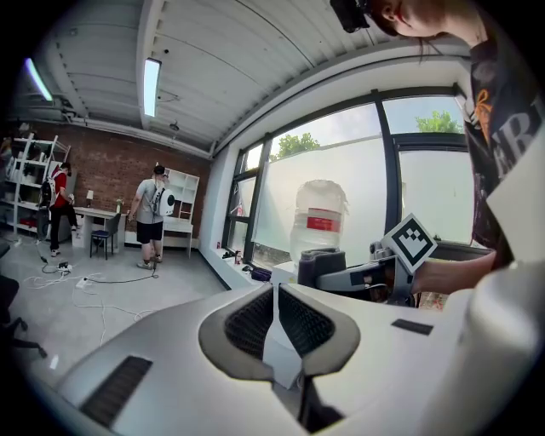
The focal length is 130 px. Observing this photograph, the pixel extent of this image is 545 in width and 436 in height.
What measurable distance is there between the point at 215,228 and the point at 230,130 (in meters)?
2.11

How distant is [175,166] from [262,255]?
293.8 centimetres

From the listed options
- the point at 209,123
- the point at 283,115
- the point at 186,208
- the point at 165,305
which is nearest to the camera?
the point at 165,305

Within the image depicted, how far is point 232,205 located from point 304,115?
2.09m

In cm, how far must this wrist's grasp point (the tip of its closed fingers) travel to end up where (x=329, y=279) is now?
10.3

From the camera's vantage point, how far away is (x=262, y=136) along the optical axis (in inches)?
84.16

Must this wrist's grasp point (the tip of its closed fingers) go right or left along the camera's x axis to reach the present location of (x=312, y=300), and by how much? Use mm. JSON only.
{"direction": "right", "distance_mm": 17}

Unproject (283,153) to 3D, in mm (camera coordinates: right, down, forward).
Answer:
(129, -988, 1771)

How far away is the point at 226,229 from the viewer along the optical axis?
8.602ft

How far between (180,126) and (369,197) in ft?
12.02

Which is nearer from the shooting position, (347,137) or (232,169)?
(347,137)

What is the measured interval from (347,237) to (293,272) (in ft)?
2.30

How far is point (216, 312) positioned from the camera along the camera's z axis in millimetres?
61

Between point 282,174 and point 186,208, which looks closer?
point 282,174

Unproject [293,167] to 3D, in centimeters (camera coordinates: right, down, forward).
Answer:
(24.7, -69.5, 159.5)

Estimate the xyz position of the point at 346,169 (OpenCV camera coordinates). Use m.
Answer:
(0.687, -0.487, 1.095)

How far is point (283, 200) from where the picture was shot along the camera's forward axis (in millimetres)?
1645

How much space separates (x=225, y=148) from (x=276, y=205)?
83.57 inches

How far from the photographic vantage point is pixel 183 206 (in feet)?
9.06

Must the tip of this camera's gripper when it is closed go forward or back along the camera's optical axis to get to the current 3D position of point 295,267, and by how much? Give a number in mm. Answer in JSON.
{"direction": "forward", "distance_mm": 567}

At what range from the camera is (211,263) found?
88.70 inches

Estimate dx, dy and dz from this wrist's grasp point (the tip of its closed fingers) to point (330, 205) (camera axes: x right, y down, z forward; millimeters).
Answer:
(260, -125, 472)

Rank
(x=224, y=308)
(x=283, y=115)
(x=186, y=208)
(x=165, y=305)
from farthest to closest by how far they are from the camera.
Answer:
(x=186, y=208)
(x=283, y=115)
(x=165, y=305)
(x=224, y=308)

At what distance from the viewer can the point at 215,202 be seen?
247.0cm

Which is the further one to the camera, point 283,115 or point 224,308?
point 283,115

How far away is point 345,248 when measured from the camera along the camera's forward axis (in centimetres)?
102.7

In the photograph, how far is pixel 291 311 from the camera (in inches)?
3.34
